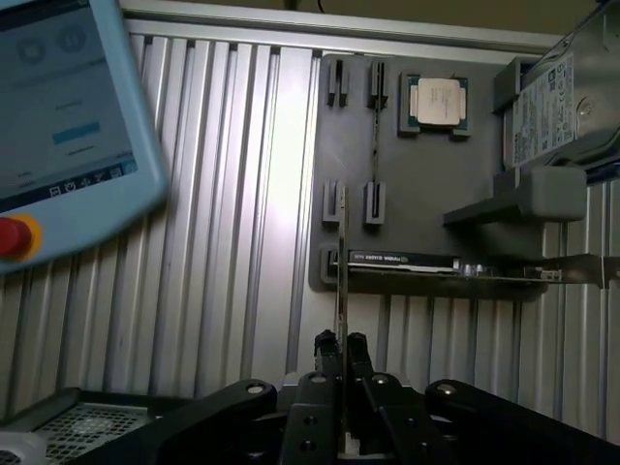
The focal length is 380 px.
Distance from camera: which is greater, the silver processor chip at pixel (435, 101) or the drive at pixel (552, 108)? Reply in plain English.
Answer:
The silver processor chip is farther.
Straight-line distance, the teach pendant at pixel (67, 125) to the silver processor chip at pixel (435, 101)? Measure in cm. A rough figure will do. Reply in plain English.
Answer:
I get 31cm.
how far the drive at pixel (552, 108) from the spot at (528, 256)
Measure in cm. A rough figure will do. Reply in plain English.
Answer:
approx 13cm
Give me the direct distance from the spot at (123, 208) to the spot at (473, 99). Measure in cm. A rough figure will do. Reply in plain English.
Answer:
31cm or so.
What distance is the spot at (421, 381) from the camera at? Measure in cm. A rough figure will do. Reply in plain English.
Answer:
The spot at (421, 381) sits about 33cm away.
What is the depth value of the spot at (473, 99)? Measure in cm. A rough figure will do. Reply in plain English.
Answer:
Around 34cm.
